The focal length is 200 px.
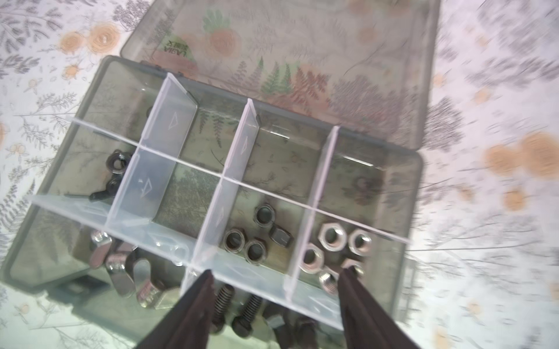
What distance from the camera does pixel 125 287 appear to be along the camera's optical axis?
180 millimetres

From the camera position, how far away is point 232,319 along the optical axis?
7.20 inches

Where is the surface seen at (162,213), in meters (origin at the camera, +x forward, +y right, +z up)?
(0.206, -0.119, -0.043)

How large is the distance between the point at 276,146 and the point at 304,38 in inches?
5.04

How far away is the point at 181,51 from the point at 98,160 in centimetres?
13.8

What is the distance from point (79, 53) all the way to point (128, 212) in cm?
22.2

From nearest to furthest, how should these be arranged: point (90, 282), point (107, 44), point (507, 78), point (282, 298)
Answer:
1. point (282, 298)
2. point (90, 282)
3. point (507, 78)
4. point (107, 44)

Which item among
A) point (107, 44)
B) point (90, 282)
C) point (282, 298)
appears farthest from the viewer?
point (107, 44)

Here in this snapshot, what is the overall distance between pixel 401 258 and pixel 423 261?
68 mm

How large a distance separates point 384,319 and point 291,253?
134mm

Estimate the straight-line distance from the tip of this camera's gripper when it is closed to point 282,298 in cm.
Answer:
5.5

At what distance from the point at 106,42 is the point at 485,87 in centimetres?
44.6

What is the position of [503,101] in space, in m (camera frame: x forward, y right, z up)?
(0.211, 0.245, 0.070)

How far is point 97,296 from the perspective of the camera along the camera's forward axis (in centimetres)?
16.6

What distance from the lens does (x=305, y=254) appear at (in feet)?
0.627

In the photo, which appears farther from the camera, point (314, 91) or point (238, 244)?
point (314, 91)

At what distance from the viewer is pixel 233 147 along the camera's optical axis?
153 mm

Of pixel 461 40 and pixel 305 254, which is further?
pixel 461 40

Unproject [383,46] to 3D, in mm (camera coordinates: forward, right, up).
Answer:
(227, 123, 134)

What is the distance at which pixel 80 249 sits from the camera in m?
0.204

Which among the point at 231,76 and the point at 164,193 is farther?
the point at 231,76

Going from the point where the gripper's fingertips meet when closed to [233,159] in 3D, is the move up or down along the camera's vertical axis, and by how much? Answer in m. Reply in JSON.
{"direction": "up", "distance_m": 0.059}

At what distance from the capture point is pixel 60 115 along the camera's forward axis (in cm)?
23.1

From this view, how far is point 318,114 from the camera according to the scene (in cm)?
21.7

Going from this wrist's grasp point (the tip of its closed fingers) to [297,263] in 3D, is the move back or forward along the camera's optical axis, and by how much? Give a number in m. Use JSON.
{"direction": "forward", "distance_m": 0.046}

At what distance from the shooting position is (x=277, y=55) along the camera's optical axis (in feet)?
0.756

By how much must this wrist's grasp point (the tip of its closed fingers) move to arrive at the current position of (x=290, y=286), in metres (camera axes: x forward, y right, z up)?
(0.043, 0.011, -0.025)
